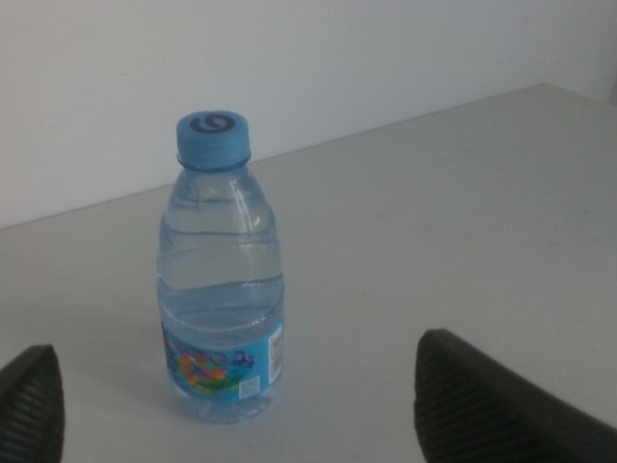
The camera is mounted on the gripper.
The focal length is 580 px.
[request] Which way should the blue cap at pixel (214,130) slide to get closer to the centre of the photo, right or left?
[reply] right
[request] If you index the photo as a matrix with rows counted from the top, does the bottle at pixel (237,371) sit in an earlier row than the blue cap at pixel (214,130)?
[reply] no
